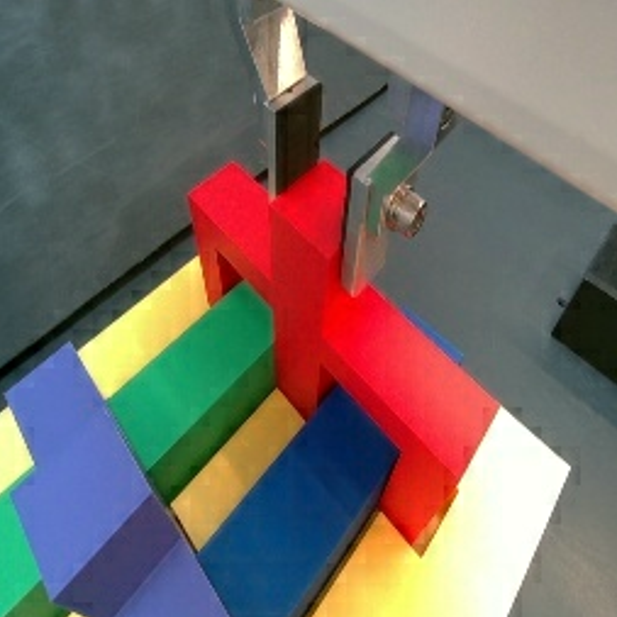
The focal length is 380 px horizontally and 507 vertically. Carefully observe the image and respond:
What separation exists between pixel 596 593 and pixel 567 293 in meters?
0.18

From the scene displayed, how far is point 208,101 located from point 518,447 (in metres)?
0.33

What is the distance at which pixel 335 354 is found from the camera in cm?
15.0

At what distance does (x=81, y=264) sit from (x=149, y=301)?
0.10 m

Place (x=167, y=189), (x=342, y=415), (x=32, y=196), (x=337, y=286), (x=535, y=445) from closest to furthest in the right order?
(x=337, y=286)
(x=342, y=415)
(x=535, y=445)
(x=32, y=196)
(x=167, y=189)

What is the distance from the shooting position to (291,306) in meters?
0.16

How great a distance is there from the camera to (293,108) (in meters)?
0.13

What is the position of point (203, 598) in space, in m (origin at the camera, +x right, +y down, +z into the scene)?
(-0.035, 0.072, 0.125)

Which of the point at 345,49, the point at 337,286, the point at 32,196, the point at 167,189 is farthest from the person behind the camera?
the point at 345,49

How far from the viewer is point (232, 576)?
14.2 centimetres

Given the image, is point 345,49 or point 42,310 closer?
point 42,310

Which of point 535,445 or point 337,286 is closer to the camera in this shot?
point 337,286

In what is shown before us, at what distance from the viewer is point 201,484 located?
184 millimetres

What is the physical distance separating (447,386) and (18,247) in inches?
12.06

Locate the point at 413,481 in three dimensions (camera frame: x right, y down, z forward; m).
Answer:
(0.041, 0.051, 0.149)

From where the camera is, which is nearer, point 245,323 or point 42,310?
point 245,323

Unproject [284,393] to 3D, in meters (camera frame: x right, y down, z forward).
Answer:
(-0.013, 0.035, 0.210)

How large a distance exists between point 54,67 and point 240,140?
0.513 ft

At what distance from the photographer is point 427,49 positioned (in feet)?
0.22

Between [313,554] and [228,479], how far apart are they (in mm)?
58

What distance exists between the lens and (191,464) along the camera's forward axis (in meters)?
0.18

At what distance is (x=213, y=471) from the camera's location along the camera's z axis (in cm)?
18.7

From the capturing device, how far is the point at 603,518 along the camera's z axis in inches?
9.12
